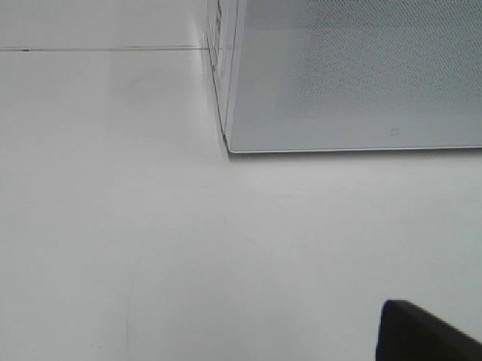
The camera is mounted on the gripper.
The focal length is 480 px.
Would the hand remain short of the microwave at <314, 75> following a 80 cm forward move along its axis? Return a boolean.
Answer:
false
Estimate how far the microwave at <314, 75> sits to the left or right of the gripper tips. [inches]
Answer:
right by 5.2 in
